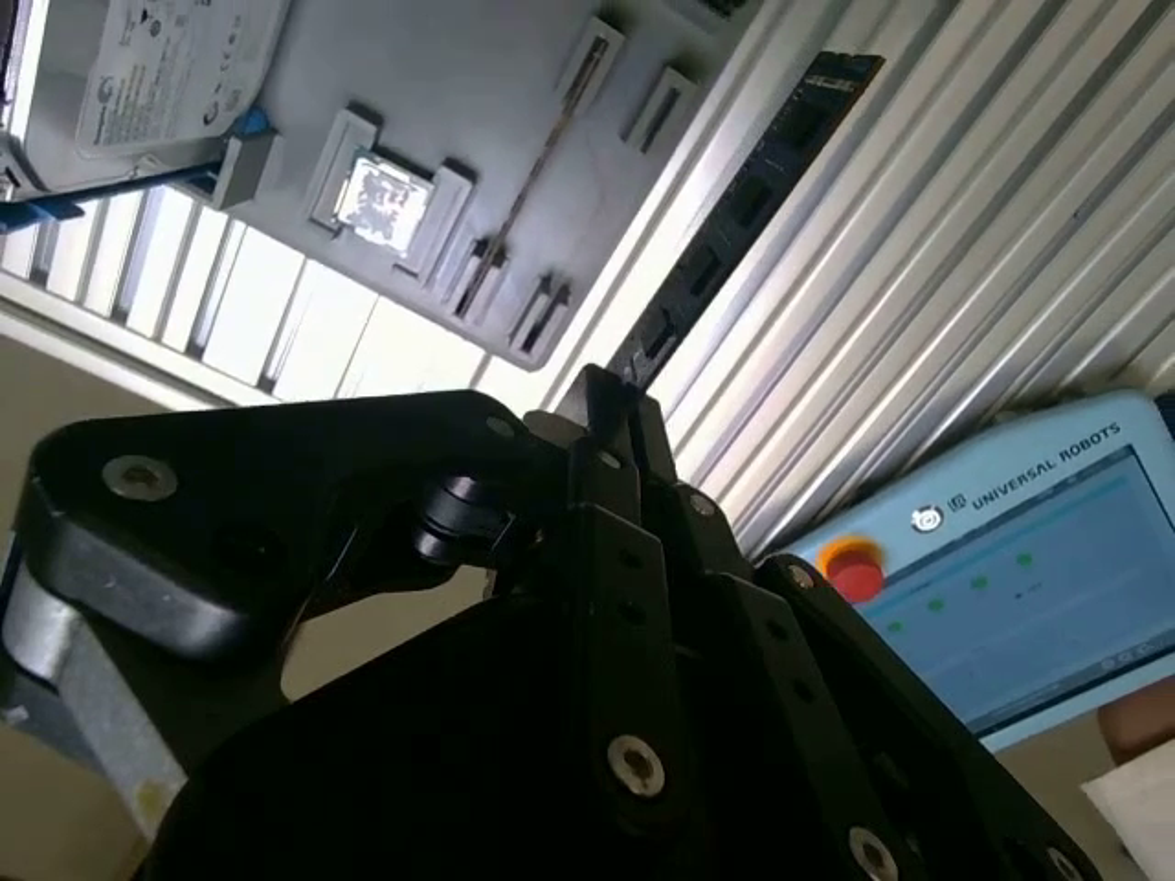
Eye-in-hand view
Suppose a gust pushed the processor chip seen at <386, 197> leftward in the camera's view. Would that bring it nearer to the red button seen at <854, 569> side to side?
no
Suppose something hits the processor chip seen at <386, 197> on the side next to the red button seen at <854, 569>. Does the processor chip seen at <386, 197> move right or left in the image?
left
